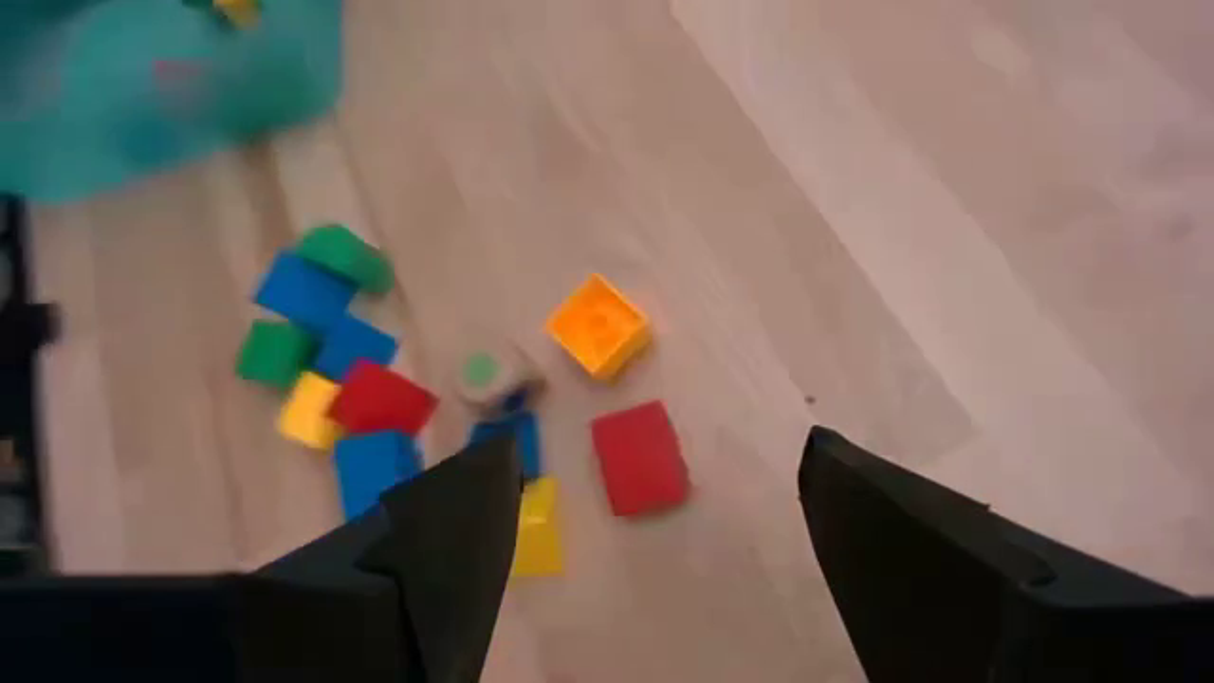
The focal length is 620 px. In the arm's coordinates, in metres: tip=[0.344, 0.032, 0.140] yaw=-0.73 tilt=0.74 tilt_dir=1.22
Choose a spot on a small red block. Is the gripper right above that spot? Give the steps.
Small red block: pixel (642, 465)
Going straight down, the gripper lands at: (754, 504)
Gap right in the image: about -0.040 m
Gap up in the image: about 0.014 m
Image right, in the arm's axes = (cos(yaw), sin(yaw)) = (cos(-0.73), sin(-0.73)) = (0.745, -0.667)
Image up, in the arm's axes = (-sin(yaw), cos(yaw)) = (0.667, 0.745)
Move = gap right * image right + gap up * image up = -0.040 * (0.745, -0.667) + 0.014 * (0.667, 0.745) = (-0.020, 0.037) m
Goal = tip + move = (0.344, 0.032) + (-0.020, 0.037) = (0.324, 0.069) m
Length of the move = sqrt((-0.020)^2 + 0.037^2) = 0.042 m
Lined up (within 0.02 m)? 0.042 >= 0.02, so no
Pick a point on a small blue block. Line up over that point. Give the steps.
Small blue block: pixel (306, 295)
Going straight down, the gripper lands at: (754, 504)
Gap right in the image: about -0.213 m
Gap up in the image: about 0.103 m
Image right, in the arm's axes = (cos(yaw), sin(yaw)) = (cos(-0.73), sin(-0.73)) = (0.745, -0.667)
Image up, in the arm's axes = (-sin(yaw), cos(yaw)) = (0.667, 0.745)
Move = gap right * image right + gap up * image up = -0.213 * (0.745, -0.667) + 0.103 * (0.667, 0.745) = (-0.090, 0.219) m
Goal = tip + move = (0.344, 0.032) + (-0.090, 0.219) = (0.254, 0.251) m
Length of the move = sqrt((-0.090)^2 + 0.219^2) = 0.237 m
Lined up before the move (within 0.02 m)? 0.237 >= 0.02, so no
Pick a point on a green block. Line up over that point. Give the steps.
Green block: pixel (331, 245)
Going straight down, the gripper lands at: (754, 504)
Gap right in the image: about -0.190 m
Gap up in the image: about 0.122 m
Image right, in the arm's axes = (cos(yaw), sin(yaw)) = (cos(-0.73), sin(-0.73)) = (0.745, -0.667)
Image up, in the arm's axes = (-sin(yaw), cos(yaw)) = (0.667, 0.745)
Move = gap right * image right + gap up * image up = -0.190 * (0.745, -0.667) + 0.122 * (0.667, 0.745) = (-0.060, 0.218) m
Goal = tip + move = (0.344, 0.032) + (-0.060, 0.218) = (0.284, 0.250) m
Length of the move = sqrt((-0.060)^2 + 0.218^2) = 0.226 m
Lined up before the move (within 0.02 m)? 0.226 >= 0.02, so no
